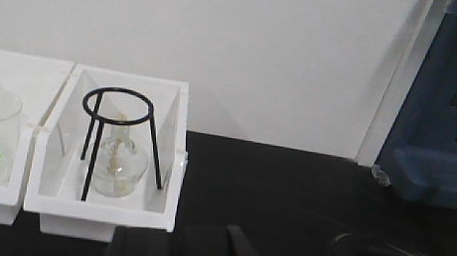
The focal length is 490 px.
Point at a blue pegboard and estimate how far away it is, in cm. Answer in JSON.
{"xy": [437, 157], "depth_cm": 72.3}
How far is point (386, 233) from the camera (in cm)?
64.0
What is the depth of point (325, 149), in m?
0.78
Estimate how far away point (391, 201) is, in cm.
69.9
